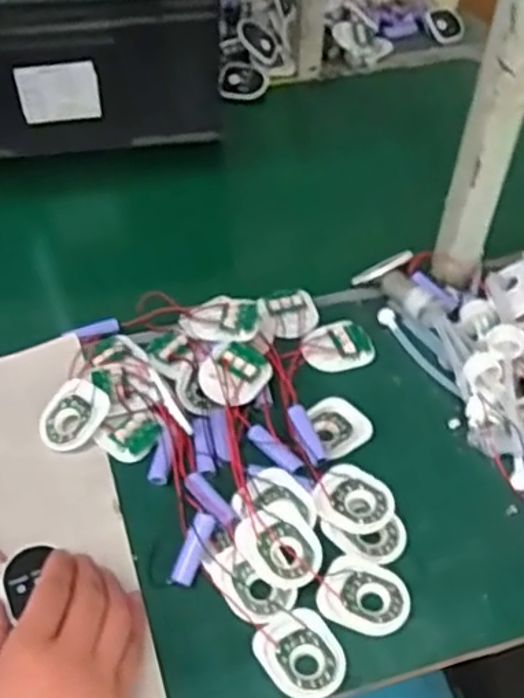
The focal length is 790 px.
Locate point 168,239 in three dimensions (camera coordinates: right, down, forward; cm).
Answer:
(-12.2, -14.0, 102.2)

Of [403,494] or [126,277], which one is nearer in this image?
[403,494]

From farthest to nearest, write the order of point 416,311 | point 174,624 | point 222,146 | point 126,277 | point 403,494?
point 126,277
point 222,146
point 416,311
point 403,494
point 174,624

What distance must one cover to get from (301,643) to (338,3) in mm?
975

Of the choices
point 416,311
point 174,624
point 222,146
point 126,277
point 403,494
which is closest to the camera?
point 174,624

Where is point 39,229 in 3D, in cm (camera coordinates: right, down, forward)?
(-27.3, -14.4, 96.9)

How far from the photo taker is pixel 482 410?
0.62 meters

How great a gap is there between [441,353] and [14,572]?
1.270 feet

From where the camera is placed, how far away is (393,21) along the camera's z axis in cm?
122.8

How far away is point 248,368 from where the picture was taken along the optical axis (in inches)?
24.90

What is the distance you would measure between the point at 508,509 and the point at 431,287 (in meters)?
0.22

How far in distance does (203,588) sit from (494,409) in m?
0.27

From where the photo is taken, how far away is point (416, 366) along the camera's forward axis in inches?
26.47

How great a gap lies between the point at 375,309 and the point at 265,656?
34.7cm

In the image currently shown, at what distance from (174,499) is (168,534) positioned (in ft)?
0.10

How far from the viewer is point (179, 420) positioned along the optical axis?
60.4 cm

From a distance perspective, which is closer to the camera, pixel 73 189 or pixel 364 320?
pixel 364 320

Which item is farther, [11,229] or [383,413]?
[11,229]

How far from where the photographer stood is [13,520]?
56.4cm

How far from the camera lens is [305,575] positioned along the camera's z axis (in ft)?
1.69

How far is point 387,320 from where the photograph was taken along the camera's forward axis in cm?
70.8

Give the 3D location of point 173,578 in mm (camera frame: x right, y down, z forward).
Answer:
(-60, 156, 524)

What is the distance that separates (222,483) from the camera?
58.7 cm
